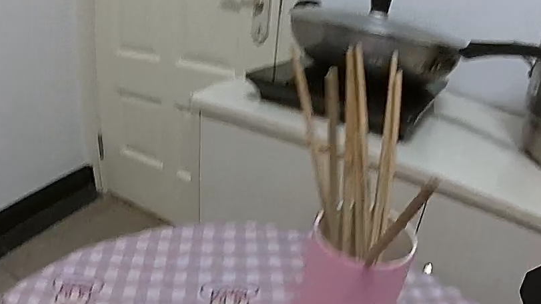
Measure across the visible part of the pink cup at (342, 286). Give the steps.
Physical size ≈ 7.7 cm
Edges: (300, 277), (397, 298)
Size in pixels = √((397 − 300)² + (298 − 277)²) = 99 px
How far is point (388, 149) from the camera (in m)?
0.324
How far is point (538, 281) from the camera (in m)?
0.120
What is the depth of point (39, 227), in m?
1.512
